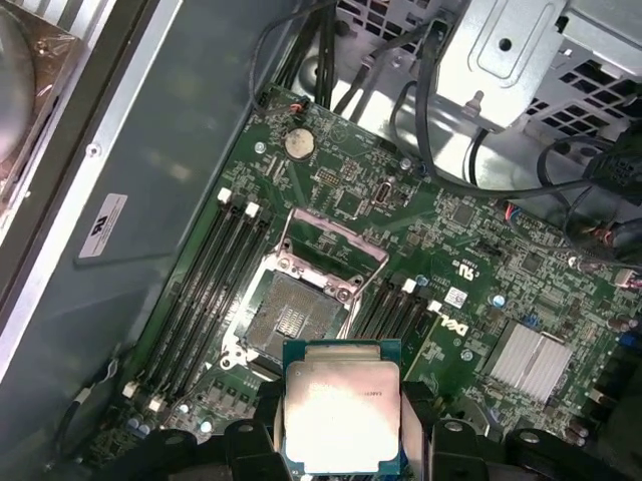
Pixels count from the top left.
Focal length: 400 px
[INFO] the socket located at 292,316 to the cpu located at 341,411 dist: 13.9 centimetres
[INFO] depth of the surface at 469,411: 23.8 centimetres
[INFO] the surface at 547,289 depth from viewpoint: 27.8 centimetres
[INFO] depth reading for the socket located at 292,316: 27.7 centimetres
